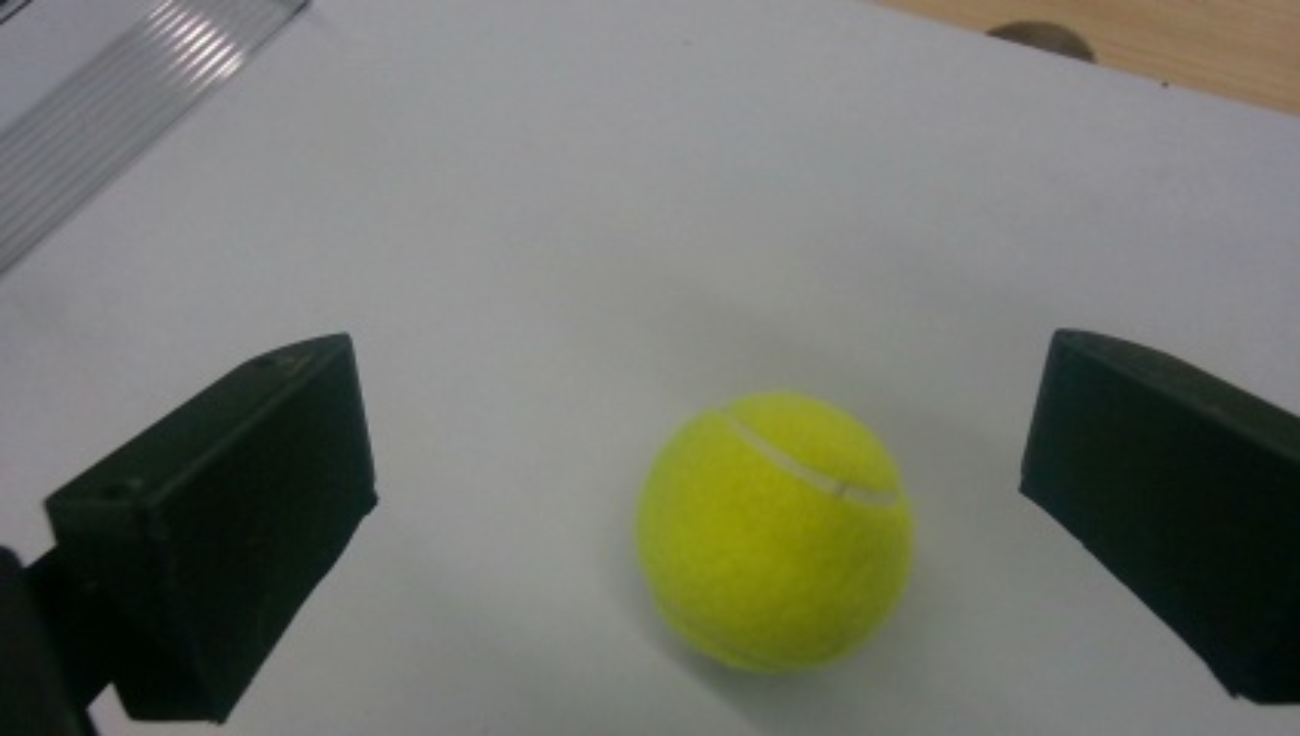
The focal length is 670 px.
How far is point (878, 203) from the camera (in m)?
0.239
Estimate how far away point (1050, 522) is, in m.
0.184
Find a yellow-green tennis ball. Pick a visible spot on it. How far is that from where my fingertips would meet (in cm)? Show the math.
Where the fingertips would meet: pixel (701, 406), depth ≈ 11.2 cm
Yellow-green tennis ball: pixel (774, 516), depth ≈ 13.6 cm
Ahead = object depth - fingertip depth = 13.6 - 11.2 = 2.4 cm
Right of the fingertips ≈ 1.7 cm
Down from the fingertips ≈ 2.4 cm
Total distance = sqrt(ahead^2 + right^2 + down^2) = sqrt(2.4^2 + 1.7^2 + 2.4^2) = 3.8 cm
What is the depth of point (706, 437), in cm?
15.2
